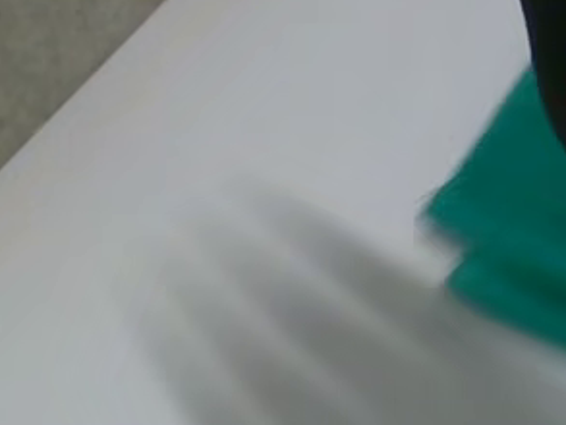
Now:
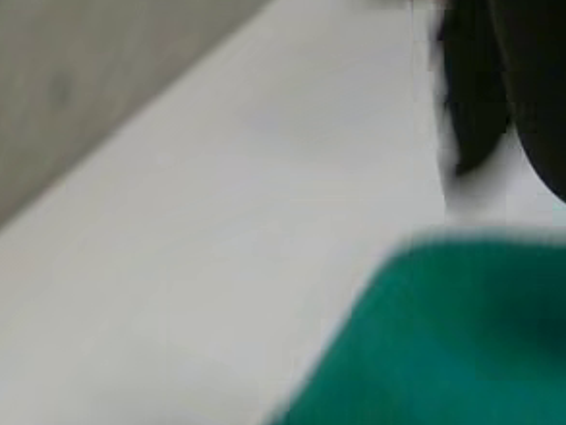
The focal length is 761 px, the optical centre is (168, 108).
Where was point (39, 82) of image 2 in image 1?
out of view
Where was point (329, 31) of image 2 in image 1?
out of view
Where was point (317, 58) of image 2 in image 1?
out of view
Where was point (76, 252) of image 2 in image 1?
out of view
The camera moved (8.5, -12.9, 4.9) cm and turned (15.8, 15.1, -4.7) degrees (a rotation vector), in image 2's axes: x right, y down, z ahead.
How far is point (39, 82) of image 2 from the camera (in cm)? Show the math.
Match in image 1: out of view, so can't triangulate
Depth ≈ 74.1 cm
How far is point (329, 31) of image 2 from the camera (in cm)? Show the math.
Match in image 1: out of view, so can't triangulate
Depth ≈ 70.8 cm
